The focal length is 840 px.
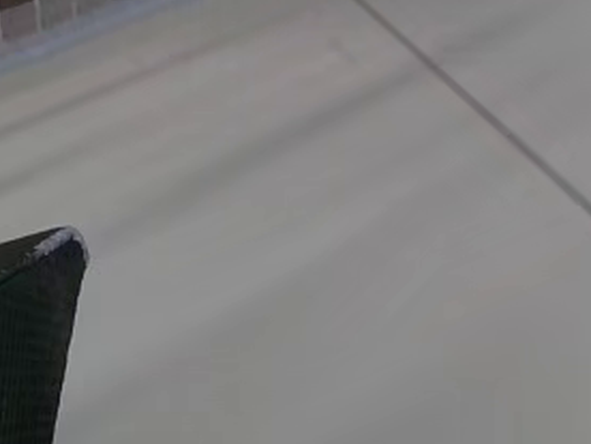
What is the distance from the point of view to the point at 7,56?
0.274 meters

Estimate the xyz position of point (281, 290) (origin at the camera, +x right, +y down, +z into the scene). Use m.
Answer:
(-0.004, 0.020, 0.248)

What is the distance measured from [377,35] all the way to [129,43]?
0.310 feet

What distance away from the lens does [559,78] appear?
322mm

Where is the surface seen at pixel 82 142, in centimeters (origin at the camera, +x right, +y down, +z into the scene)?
(-6.7, -2.5, 26.5)

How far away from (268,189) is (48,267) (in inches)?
7.09

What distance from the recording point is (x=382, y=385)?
23.4cm

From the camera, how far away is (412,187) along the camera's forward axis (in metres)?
0.280

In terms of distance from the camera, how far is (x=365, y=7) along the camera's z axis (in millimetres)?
328

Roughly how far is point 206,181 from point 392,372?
0.083 meters

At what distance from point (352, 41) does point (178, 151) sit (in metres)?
0.087

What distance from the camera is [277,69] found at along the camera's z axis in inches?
11.82

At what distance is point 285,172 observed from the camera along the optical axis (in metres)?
0.273

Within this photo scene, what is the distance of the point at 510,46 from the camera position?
12.93 inches

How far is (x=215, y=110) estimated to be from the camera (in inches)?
11.15

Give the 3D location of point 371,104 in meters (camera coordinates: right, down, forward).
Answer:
(0.027, -0.042, 0.299)
